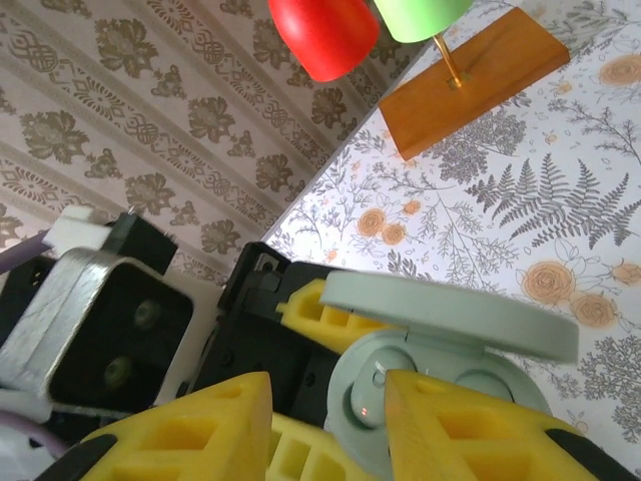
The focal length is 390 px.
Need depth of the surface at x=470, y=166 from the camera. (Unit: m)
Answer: 0.45 m
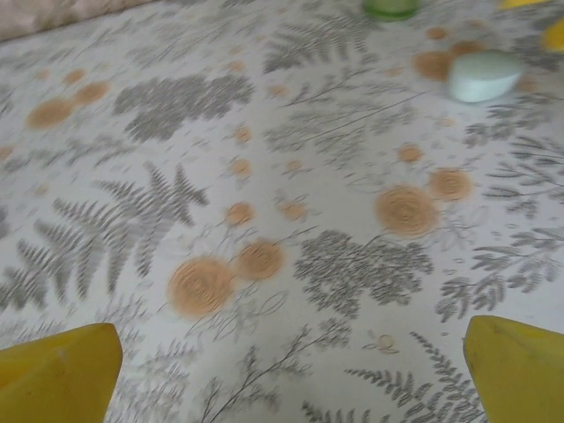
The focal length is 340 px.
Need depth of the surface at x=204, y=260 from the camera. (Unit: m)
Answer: 0.23 m
